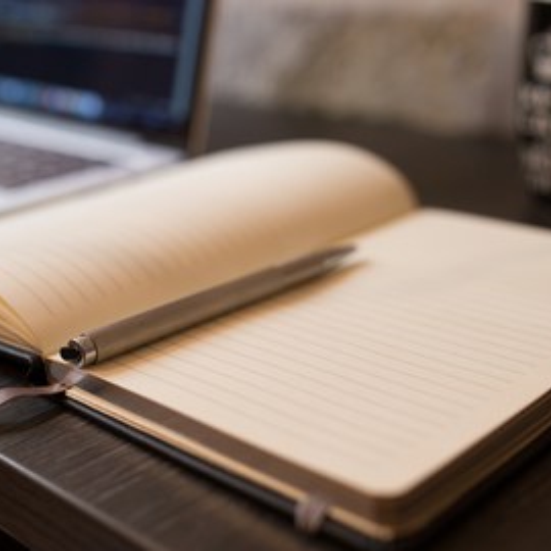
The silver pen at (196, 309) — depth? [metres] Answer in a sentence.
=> From the lens, the silver pen at (196, 309) is about 0.460 m away.
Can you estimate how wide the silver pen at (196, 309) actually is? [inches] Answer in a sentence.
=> The real width of the silver pen at (196, 309) is roughly 0.4 in.
